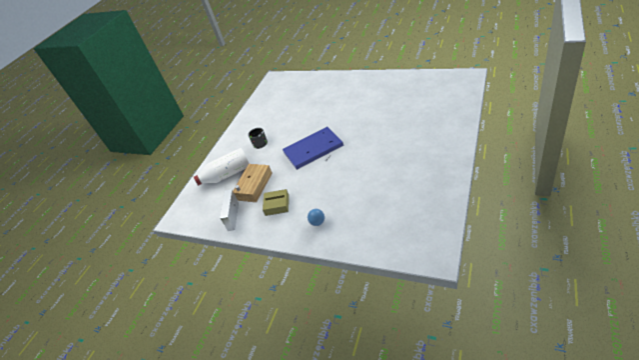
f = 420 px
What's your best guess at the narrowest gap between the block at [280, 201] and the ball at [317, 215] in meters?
0.071
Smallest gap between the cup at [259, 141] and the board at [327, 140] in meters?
0.076
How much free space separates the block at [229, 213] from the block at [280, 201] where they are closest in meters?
0.079
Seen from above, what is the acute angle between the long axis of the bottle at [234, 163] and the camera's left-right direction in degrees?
26
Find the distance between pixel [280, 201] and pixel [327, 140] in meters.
0.258
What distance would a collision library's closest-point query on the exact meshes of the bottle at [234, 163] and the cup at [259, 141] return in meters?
0.049
